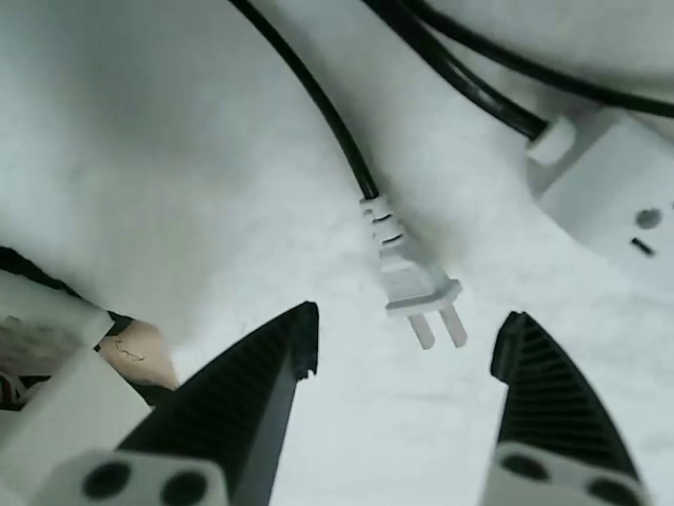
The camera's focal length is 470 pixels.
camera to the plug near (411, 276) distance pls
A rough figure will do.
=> 0.14 m
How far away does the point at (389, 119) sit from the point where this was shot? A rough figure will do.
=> 0.13 m
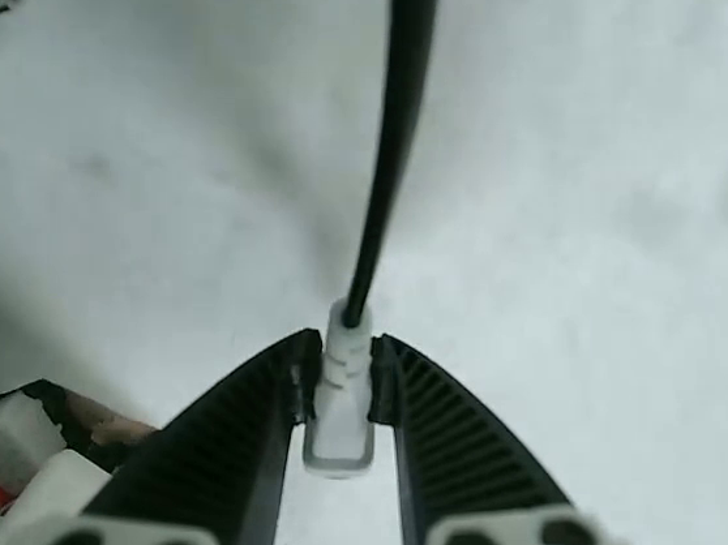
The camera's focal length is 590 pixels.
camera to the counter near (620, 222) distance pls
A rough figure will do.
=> 0.12 m
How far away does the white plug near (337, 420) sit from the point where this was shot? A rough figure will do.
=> 0.13 m
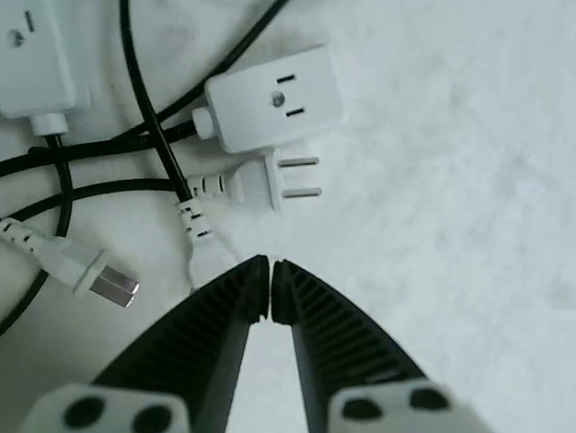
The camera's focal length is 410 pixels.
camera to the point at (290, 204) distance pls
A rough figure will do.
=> 0.18 m
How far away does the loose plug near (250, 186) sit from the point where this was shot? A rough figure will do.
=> 0.16 m
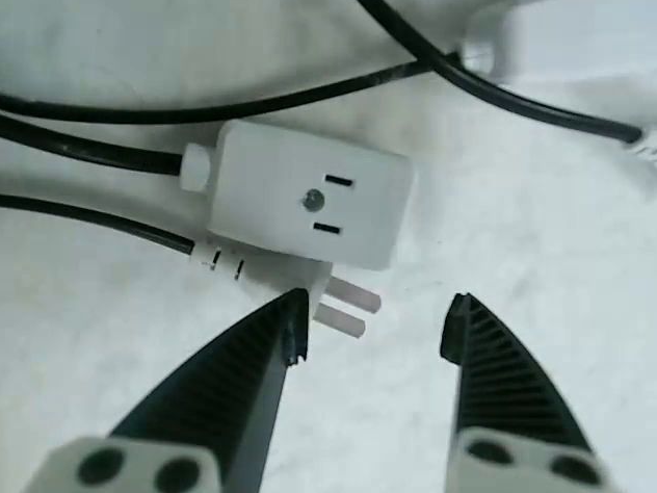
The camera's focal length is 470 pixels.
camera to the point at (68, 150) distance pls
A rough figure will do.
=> 0.11 m
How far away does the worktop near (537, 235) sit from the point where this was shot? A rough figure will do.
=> 0.15 m
